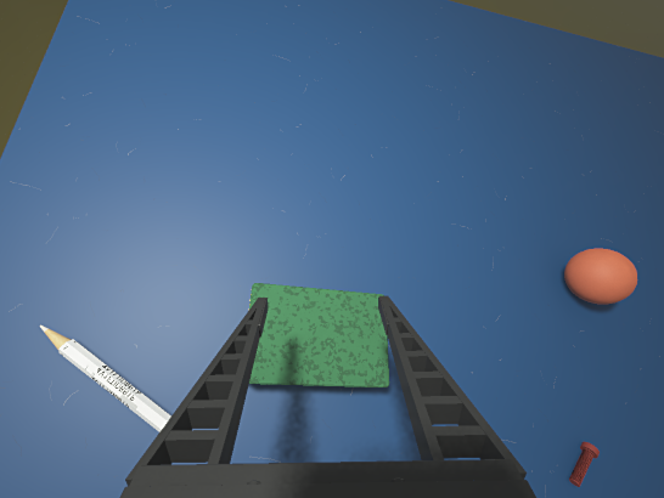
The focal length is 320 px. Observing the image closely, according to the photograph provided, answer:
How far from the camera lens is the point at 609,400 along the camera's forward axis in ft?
1.07

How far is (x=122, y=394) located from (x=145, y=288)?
0.07 metres

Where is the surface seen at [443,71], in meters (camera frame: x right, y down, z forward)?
(0.151, -0.244, 0.443)

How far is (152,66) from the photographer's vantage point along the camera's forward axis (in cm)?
32.3

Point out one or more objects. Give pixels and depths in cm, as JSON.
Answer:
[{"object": "bolt", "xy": [583, 463], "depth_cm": 28.6}, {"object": "ball", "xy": [601, 276], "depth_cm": 31.8}, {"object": "sponge", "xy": [320, 338], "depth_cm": 24.1}, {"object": "pencil", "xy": [108, 379], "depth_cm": 21.5}]

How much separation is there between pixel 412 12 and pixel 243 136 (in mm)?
349

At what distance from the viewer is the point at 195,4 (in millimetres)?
368

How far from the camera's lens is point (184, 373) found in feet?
0.78

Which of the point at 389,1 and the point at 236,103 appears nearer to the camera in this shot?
the point at 236,103

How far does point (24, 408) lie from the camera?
0.674 feet

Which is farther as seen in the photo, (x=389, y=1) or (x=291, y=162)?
(x=389, y=1)

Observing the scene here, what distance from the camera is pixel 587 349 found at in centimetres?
34.0

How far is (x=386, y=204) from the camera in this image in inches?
13.31

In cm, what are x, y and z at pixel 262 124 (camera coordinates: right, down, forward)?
(-7.4, -13.1, 33.3)

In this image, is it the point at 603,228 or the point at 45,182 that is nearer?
the point at 45,182

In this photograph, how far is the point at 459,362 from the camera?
0.30 metres

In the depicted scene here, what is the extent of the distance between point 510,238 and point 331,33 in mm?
336

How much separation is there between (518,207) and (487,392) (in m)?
0.22
